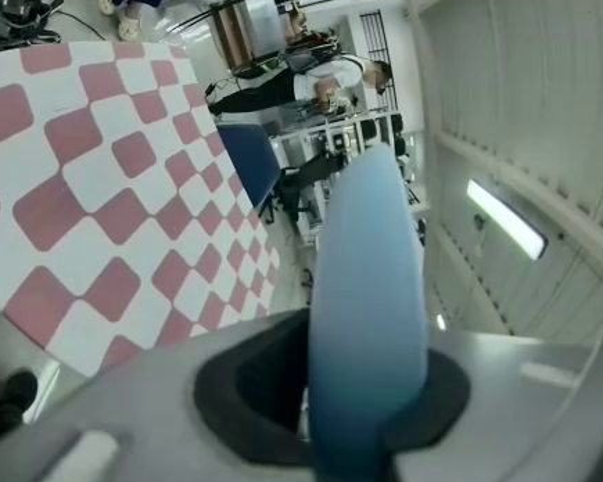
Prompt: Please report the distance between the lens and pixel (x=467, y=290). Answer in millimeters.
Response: Depth: 3015 millimeters.

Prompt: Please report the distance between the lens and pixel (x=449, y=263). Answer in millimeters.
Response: Depth: 3683 millimeters.

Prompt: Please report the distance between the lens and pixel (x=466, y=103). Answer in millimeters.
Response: Depth: 1943 millimeters.

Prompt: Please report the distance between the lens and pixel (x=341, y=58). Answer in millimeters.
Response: Depth: 1215 millimeters.

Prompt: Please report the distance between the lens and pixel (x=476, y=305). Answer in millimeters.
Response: Depth: 2822 millimeters.

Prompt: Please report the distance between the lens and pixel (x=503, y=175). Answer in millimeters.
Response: Depth: 1515 millimeters.

